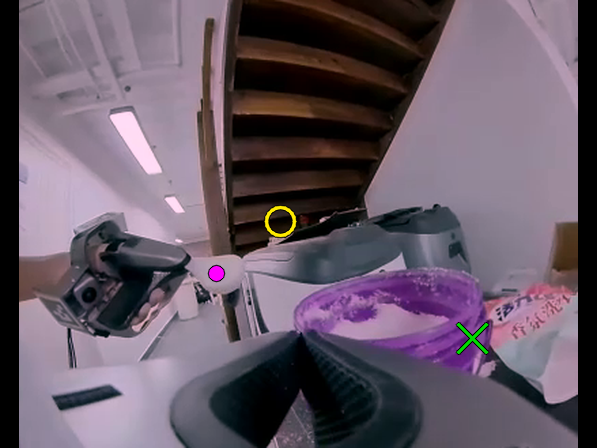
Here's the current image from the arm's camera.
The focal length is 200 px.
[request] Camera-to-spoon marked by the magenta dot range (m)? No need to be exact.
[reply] 0.2 metres.
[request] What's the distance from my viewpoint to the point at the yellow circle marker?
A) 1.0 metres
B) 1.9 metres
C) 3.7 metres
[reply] B
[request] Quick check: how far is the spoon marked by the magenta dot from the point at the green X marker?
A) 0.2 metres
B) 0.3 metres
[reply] A
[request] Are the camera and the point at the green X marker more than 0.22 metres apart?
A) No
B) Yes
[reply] A
